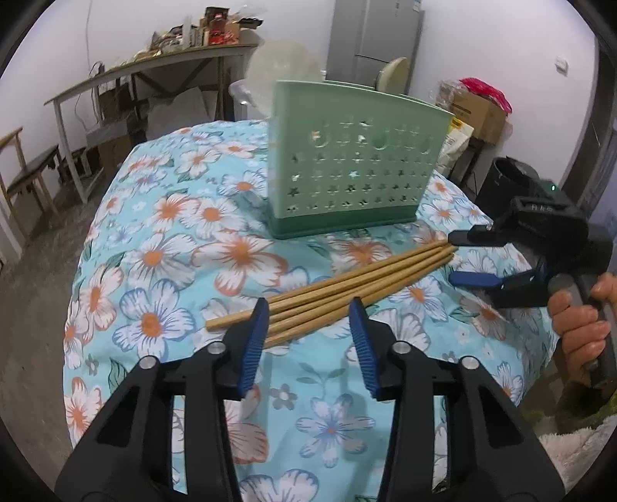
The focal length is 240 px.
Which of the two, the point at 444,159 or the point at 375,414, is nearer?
the point at 375,414

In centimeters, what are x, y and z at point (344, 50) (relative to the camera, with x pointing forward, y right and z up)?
(156.1, 31.4, 174.1)

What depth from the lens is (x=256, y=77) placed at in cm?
16.2

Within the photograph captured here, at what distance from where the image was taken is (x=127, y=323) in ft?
0.42

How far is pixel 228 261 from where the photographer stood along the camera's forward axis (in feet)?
0.59

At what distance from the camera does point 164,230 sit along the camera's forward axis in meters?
0.19

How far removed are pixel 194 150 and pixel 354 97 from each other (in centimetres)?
26.2

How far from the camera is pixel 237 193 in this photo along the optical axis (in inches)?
9.83

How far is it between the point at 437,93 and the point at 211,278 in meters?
1.85

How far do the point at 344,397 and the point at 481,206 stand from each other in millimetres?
1518

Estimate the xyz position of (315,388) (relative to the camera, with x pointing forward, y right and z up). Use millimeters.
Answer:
(130, 4, -89)

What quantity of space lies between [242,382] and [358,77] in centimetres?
216.6

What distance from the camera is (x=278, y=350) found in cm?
14.6

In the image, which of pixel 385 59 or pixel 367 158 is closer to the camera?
pixel 367 158

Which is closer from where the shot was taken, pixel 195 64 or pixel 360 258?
pixel 360 258

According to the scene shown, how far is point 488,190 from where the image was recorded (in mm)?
1095

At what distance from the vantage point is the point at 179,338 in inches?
5.35

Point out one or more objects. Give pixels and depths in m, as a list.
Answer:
- flowered cloth (162, 247): 0.173 m
- chopsticks (332, 294): 0.180 m
- green holder (355, 162): 0.198 m
